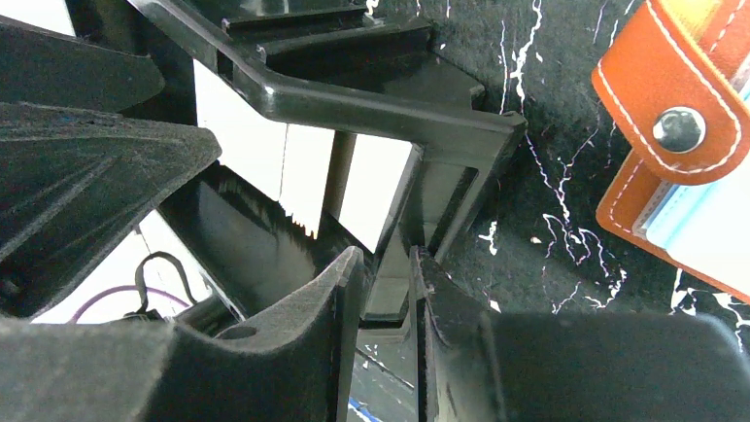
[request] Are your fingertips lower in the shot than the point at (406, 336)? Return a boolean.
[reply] false
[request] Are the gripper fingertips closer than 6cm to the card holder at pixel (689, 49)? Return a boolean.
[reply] false
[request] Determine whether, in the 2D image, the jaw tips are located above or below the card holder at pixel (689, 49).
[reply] below
